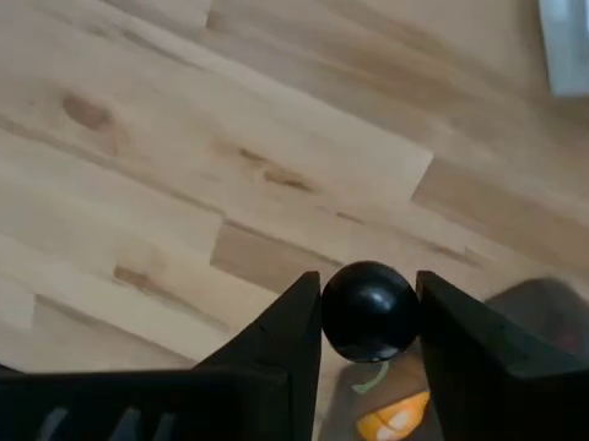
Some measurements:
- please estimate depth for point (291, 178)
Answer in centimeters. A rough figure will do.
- Around 24 centimetres
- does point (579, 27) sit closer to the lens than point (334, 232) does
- Yes
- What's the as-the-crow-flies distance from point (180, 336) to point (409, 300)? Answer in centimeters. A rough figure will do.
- Around 26 centimetres
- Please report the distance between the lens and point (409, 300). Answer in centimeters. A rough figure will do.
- Around 9 centimetres
